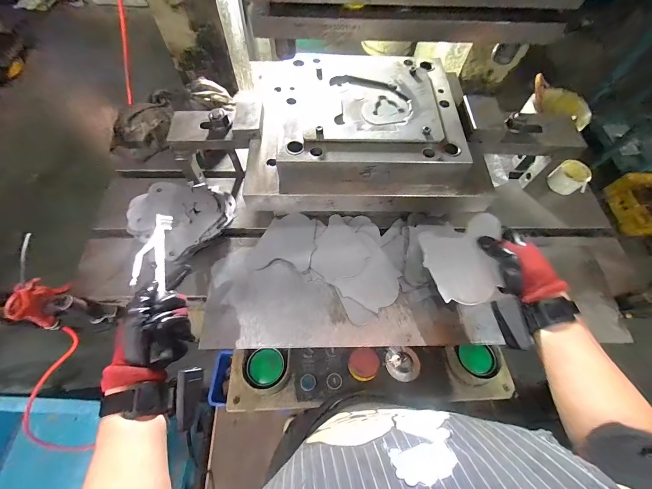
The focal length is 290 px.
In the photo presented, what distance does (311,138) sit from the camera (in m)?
0.488

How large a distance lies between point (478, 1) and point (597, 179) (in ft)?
8.040

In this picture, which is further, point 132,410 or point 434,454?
point 132,410

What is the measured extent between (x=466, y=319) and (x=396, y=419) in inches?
13.28

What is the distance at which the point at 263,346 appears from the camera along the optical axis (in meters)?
0.534

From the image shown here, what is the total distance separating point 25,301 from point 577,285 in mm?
1045

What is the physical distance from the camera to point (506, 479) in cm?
19.9

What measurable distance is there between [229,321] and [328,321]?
0.184 meters

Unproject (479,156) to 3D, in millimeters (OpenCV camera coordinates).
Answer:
(278, -159, 530)

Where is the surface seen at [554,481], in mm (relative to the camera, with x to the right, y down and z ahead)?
(151, 156, 194)

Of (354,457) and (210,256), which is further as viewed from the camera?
(210,256)

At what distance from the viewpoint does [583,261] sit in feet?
2.091

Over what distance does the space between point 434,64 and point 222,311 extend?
645 millimetres

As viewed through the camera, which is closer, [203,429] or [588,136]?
[203,429]

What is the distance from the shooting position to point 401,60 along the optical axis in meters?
0.594

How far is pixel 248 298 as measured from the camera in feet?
1.868

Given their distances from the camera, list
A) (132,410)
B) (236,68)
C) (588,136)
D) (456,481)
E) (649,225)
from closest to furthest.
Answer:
(456,481)
(132,410)
(236,68)
(649,225)
(588,136)

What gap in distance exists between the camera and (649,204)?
1.613m

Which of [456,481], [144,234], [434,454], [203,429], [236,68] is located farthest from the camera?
[203,429]

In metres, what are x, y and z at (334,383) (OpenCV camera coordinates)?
(0.017, 0.266, 0.563)

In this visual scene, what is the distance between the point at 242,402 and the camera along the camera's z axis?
0.557m

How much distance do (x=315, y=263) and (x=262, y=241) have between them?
0.423 ft

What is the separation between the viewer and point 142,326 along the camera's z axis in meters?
0.364
